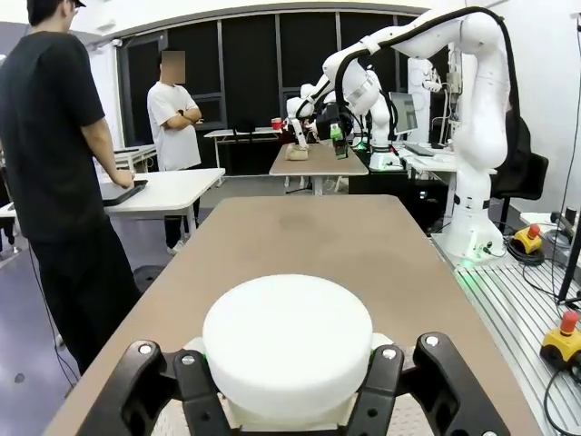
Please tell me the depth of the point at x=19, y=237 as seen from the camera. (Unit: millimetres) 3305 mm.
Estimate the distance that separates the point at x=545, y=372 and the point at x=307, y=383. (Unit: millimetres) 682 mm.
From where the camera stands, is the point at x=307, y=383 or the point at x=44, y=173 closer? The point at x=307, y=383.
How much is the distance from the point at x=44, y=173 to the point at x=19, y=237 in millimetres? 3802 mm.
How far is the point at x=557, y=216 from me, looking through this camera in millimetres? 909 mm.
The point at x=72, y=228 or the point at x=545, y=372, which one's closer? The point at x=545, y=372.
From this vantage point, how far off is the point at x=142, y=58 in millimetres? 4612 mm.
